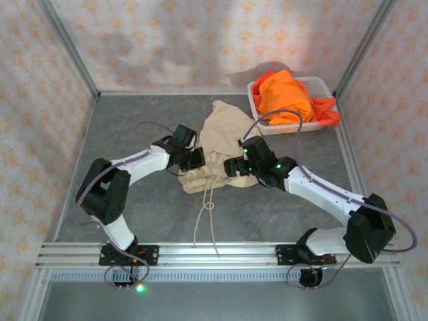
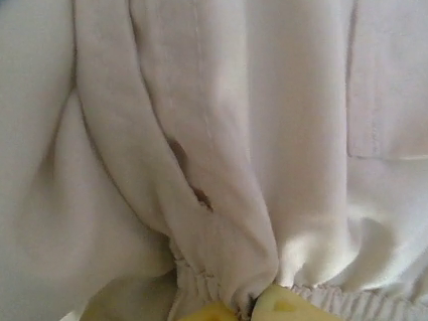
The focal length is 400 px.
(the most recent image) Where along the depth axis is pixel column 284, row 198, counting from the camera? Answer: 12.2 cm
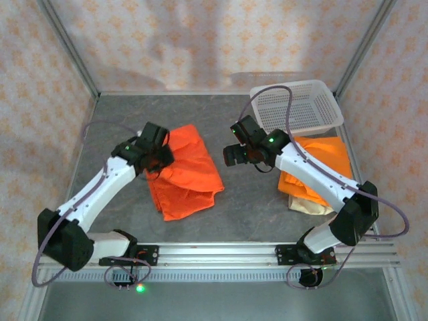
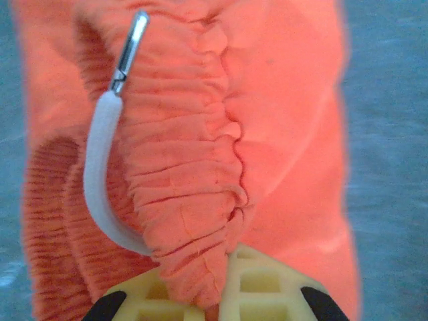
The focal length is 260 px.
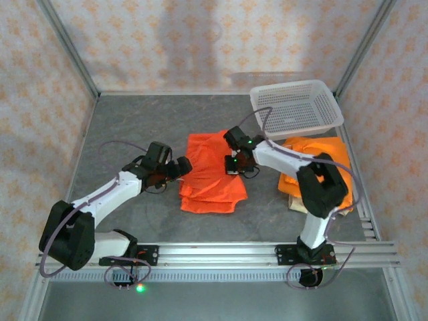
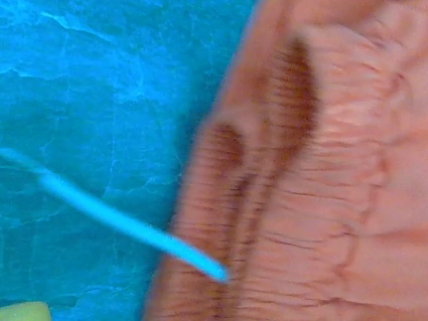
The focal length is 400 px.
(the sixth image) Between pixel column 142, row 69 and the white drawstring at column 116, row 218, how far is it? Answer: 5.7 cm
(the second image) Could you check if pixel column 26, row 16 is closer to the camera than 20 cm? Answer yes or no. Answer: yes
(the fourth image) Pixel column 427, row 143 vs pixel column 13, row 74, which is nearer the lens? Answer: pixel column 13, row 74
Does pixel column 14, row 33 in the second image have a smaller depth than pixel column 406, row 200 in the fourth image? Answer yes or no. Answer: yes
